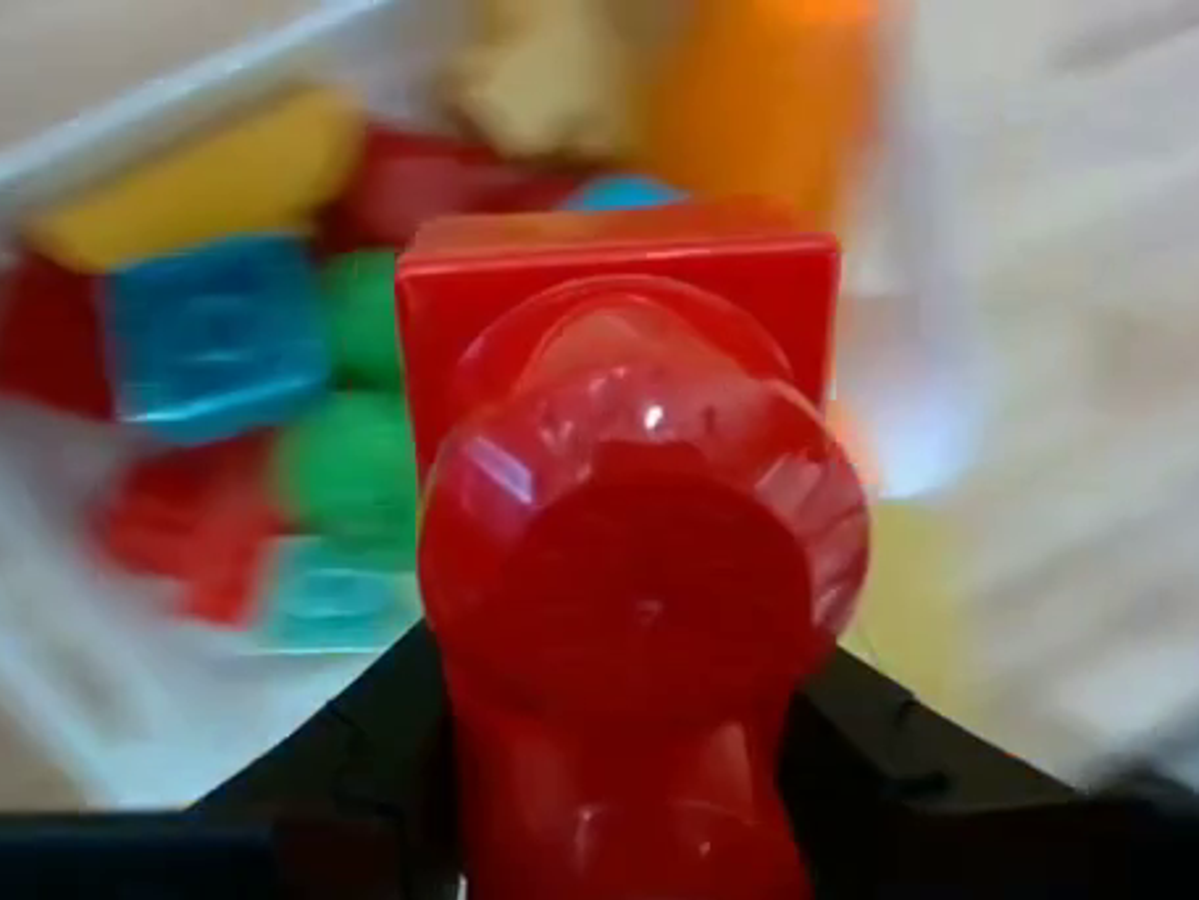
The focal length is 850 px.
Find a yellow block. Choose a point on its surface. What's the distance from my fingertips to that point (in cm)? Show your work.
Where the fingertips would meet: at (585, 630), depth: about 11.0 cm
Yellow block: at (245, 180), depth: about 16.9 cm
Forward = object depth - fingertip depth = 16.9 - 11.0 = 5.9 cm
Right of the fingertips: about -6.2 cm
Down from the fingertips: about -7.9 cm
Distance = sqrt(forward^2 + right^2 + down^2) = sqrt(5.9^2 + (-6.2)^2 + (-7.9)^2) = 11.6 cm
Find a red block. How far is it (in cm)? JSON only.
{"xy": [40, 327], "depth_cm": 18.0}
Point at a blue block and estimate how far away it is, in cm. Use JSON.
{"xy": [216, 338], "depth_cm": 16.2}
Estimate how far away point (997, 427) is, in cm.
31.9
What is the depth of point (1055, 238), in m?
0.301
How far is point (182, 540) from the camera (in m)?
0.189
